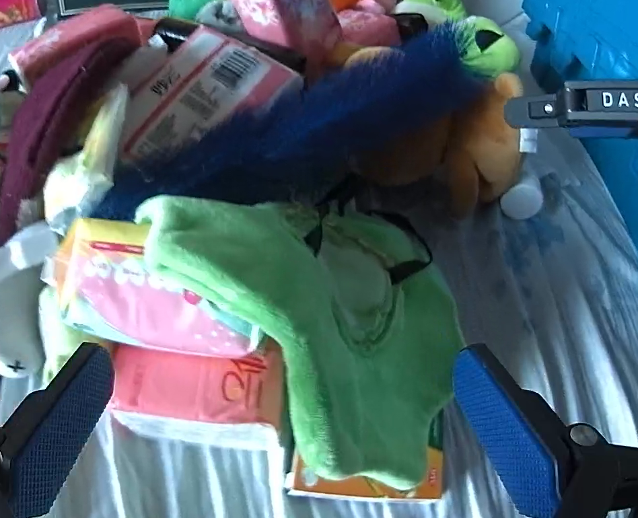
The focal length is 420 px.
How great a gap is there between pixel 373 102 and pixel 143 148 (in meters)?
0.14

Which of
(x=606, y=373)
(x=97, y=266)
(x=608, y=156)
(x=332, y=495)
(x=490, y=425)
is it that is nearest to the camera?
(x=490, y=425)

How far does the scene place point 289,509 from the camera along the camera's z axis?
20.0 cm

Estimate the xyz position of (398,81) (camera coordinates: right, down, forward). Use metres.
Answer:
(0.050, -0.108, 0.237)

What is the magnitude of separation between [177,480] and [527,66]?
30.91 inches

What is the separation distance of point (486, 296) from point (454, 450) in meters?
0.13

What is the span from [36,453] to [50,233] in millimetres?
157

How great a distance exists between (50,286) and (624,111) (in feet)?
0.96

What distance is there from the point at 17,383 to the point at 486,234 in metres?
0.38

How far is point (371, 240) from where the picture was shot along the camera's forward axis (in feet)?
0.81

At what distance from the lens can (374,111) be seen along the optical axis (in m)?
0.24

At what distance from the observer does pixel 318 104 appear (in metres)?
0.22

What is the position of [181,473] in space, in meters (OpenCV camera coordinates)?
(-0.074, 0.123, 0.203)

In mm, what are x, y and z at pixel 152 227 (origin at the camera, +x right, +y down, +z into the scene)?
(-59, -11, 138)

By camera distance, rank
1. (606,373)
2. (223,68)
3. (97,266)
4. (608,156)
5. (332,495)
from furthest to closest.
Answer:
(608,156), (606,373), (223,68), (332,495), (97,266)

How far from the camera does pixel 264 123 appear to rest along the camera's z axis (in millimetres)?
222

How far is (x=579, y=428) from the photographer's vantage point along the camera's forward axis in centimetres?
7.2

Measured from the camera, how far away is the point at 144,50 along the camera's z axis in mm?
229

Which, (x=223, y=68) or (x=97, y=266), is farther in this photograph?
(x=223, y=68)

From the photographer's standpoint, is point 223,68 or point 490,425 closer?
point 490,425

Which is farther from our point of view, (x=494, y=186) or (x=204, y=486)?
(x=494, y=186)

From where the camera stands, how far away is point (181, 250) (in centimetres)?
13.2

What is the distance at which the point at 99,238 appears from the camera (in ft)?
0.48
